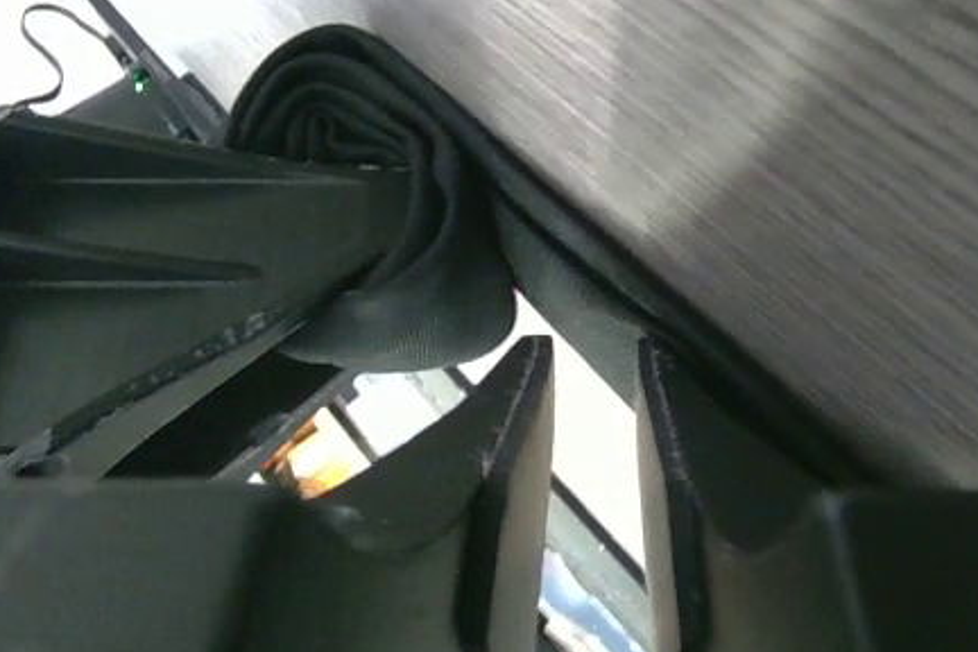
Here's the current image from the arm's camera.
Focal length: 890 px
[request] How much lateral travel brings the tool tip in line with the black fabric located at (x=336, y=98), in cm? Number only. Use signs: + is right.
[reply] -5.1
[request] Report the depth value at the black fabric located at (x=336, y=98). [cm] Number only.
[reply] 17.3
